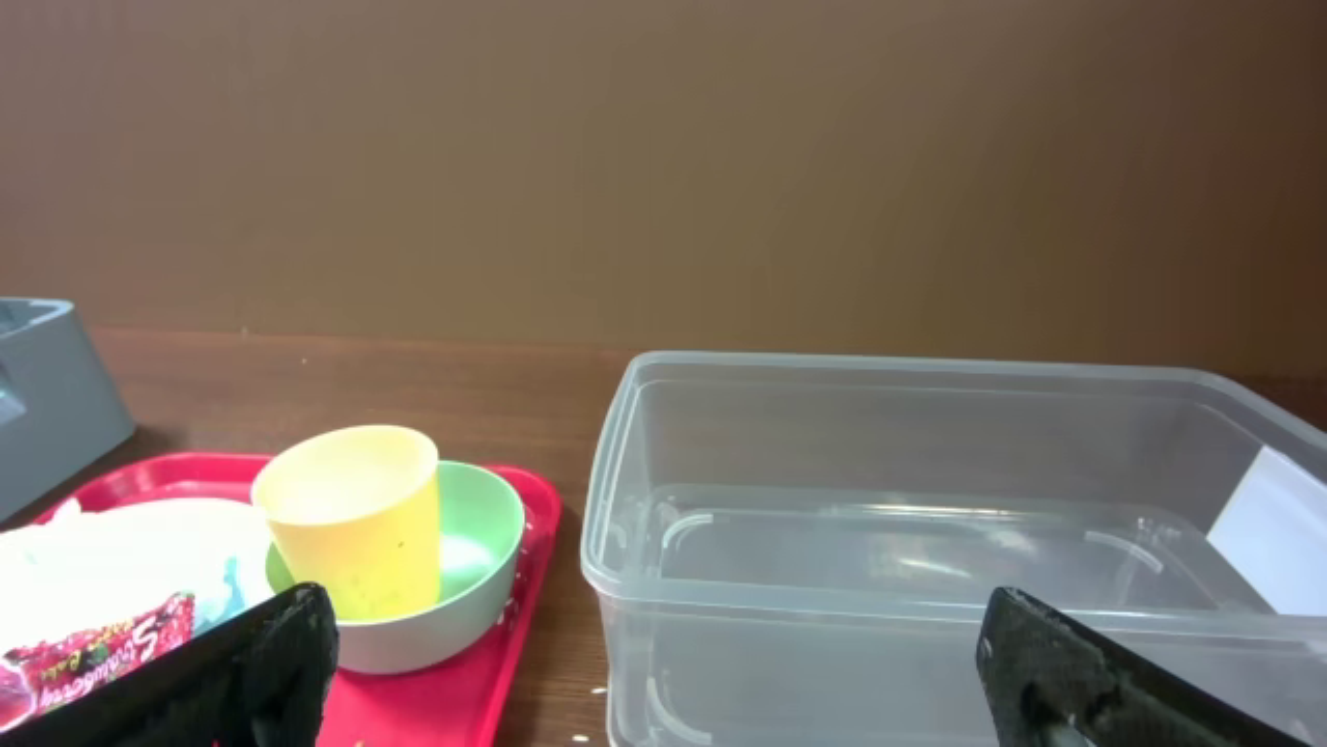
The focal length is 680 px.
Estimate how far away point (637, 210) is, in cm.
58.4
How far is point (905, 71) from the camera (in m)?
0.52
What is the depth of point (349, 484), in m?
0.31
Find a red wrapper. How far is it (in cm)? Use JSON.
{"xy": [52, 673], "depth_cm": 27.2}
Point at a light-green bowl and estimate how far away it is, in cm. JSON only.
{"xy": [399, 644], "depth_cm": 28.2}
